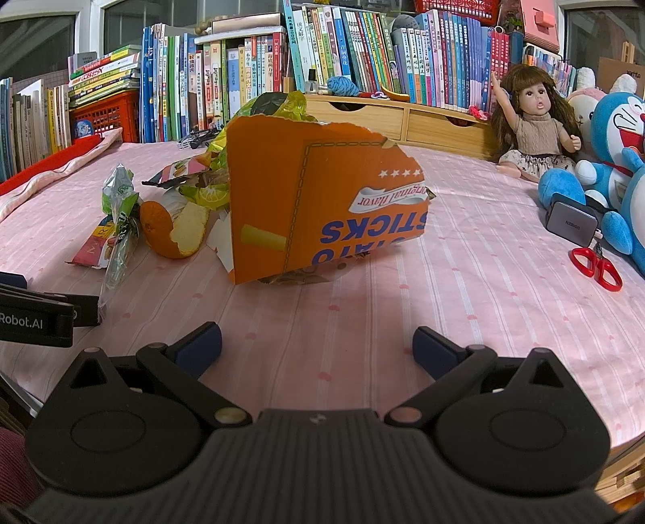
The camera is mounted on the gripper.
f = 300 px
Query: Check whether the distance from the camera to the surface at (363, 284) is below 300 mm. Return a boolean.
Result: true
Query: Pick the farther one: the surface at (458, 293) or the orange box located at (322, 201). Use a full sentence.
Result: Measured from the camera, the farther of the surface at (458, 293) and the orange box located at (322, 201) is the surface at (458, 293).
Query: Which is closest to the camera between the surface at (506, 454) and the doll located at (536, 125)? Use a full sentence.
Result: For the surface at (506, 454) versus the doll located at (536, 125), closer to the camera is the surface at (506, 454).
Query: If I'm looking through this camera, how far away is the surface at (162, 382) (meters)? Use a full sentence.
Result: Looking through the camera, the surface at (162, 382) is about 0.07 m away.
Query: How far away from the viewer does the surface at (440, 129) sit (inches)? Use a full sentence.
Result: The camera is separated from the surface at (440, 129) by 22 in.
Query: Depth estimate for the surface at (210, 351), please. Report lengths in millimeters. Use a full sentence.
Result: Seen from the camera, the surface at (210, 351) lies at a depth of 124 mm.
